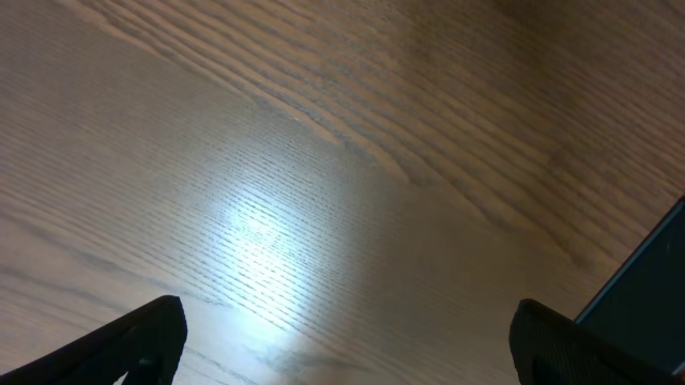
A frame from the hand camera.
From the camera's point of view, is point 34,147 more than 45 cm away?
No.
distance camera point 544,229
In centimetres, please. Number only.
29.3
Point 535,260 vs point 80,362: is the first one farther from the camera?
Yes.
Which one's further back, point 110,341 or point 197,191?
point 197,191
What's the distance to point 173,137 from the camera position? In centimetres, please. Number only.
28.3
